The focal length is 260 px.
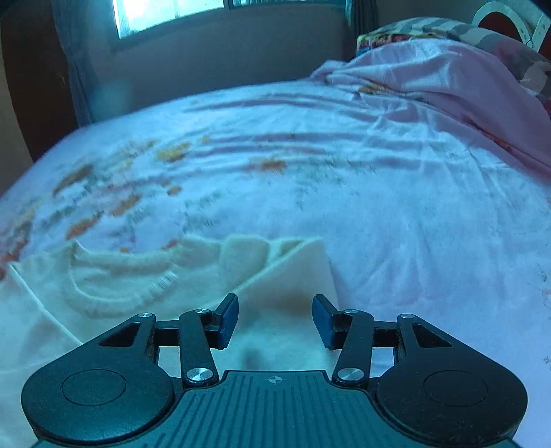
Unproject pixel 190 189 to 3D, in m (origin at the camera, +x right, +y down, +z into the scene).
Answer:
(-0.105, -0.061, 0.307)

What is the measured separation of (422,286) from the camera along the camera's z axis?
0.559 ft

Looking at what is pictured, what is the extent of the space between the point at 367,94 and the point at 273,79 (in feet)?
3.648

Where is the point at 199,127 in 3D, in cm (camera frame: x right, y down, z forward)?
(-16.2, -23.6, 49.9)

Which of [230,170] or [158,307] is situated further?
[230,170]

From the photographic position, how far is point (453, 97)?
36.8 centimetres

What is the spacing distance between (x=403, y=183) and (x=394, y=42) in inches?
22.24

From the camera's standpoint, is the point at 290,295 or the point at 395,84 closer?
the point at 290,295

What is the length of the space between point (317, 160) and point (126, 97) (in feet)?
5.725

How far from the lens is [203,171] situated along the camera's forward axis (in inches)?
13.30

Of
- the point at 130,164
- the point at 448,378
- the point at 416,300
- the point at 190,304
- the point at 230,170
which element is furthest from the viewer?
the point at 130,164

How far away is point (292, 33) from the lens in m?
1.222

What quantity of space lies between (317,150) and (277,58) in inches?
55.05

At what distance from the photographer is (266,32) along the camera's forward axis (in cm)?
121.6

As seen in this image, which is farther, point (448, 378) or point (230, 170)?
point (230, 170)

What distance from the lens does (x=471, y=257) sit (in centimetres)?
18.3

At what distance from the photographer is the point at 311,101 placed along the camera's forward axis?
0.549 metres

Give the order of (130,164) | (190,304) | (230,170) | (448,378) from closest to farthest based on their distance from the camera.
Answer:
(448,378)
(190,304)
(230,170)
(130,164)

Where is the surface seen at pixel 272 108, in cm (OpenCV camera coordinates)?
(-0.7, -29.9, 53.9)

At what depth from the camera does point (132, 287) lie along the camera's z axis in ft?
0.655

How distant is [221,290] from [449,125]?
500 millimetres

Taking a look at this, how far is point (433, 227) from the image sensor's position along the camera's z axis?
21.4 cm

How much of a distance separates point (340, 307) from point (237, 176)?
21.2 cm
